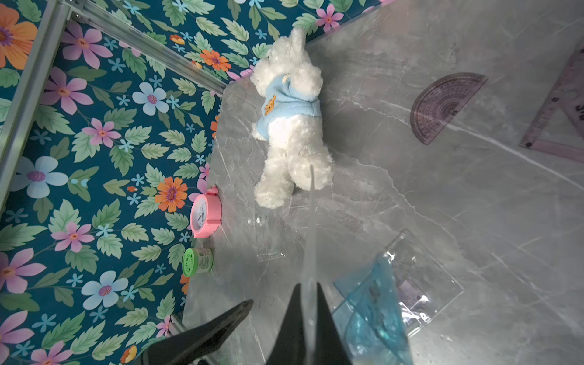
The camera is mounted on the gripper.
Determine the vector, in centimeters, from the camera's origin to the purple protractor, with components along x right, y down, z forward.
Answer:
(19.3, -8.8, 28.0)
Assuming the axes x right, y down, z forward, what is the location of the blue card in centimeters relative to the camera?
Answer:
(10.5, 16.5, 28.7)
